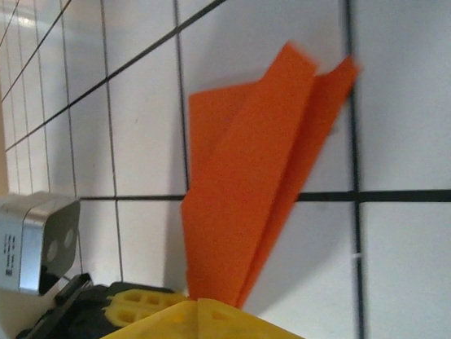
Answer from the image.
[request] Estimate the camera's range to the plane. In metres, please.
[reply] 0.147
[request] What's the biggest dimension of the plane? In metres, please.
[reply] 0.123
